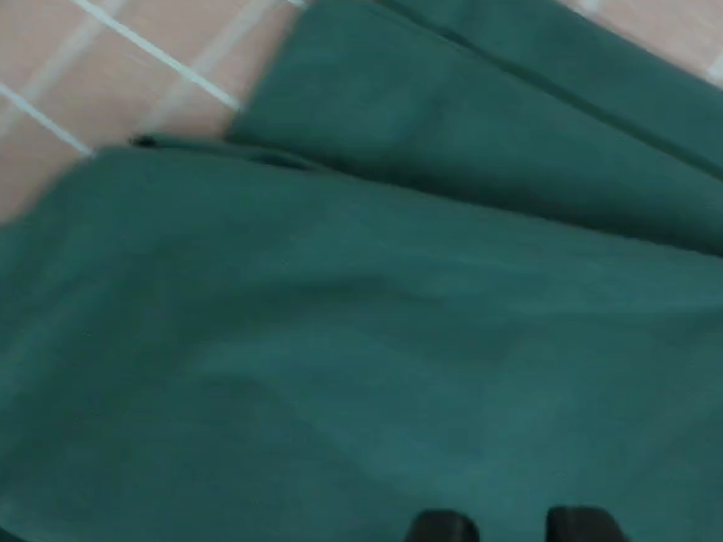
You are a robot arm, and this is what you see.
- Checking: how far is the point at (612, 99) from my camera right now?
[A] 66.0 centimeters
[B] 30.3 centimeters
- B
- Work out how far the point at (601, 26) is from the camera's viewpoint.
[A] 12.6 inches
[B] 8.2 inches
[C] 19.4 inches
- A
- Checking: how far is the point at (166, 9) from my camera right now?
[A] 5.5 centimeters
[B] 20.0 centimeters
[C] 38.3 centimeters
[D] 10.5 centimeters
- C
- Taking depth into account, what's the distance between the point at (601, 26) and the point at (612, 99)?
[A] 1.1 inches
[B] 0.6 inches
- A
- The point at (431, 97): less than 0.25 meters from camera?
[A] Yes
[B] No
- B
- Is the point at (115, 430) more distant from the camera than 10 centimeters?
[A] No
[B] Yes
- B
